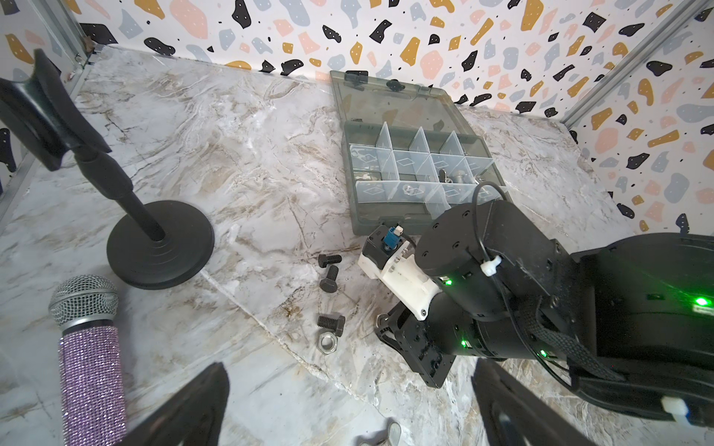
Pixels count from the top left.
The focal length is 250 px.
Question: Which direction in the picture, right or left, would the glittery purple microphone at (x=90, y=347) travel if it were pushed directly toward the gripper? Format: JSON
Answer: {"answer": "right"}

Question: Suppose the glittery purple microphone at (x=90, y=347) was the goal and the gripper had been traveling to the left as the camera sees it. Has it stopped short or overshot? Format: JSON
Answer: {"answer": "stopped short"}

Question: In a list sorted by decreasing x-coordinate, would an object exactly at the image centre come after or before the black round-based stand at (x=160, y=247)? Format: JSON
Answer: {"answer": "before"}

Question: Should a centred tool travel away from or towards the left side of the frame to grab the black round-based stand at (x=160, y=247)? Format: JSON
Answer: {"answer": "towards"}

